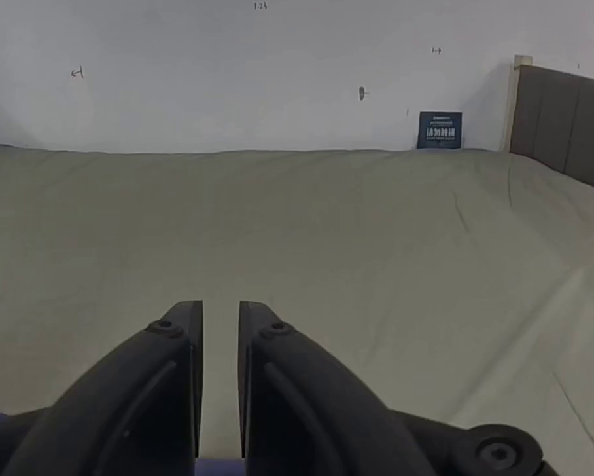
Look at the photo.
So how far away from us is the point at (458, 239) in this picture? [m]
around 0.70 m
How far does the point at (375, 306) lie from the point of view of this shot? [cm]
around 54 cm
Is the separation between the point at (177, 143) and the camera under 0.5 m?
no
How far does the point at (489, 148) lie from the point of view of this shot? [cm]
around 133 cm
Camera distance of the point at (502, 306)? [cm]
around 53 cm
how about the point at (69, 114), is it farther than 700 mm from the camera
yes
